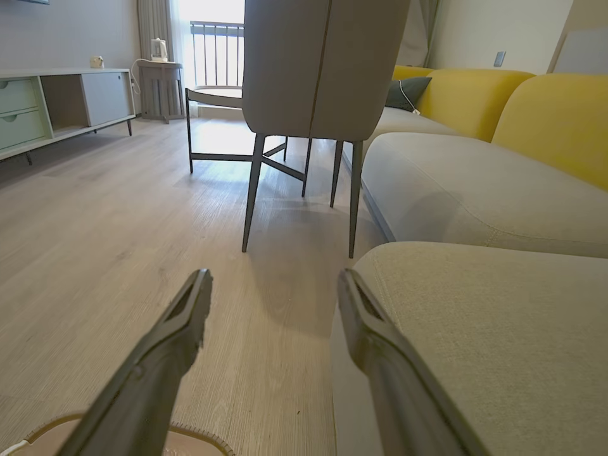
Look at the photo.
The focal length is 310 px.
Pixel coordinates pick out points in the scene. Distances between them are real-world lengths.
Q: If I drew a straight line from the point at <47, 299> to the point at <211, 340>, how long would it be?
A: 18.8 in or so.
Q: Which of the point at <318, 83> or the point at <102, 191> is the shorter distance from the camera?
A: Going with the point at <318, 83>.
Q: Give me the range from the camera to the point at <211, 340>.
A: It's about 28.3 in away.
Q: Guess how far the point at <8, 401> is from the lens.
A: Roughly 20.6 in from the viewpoint.
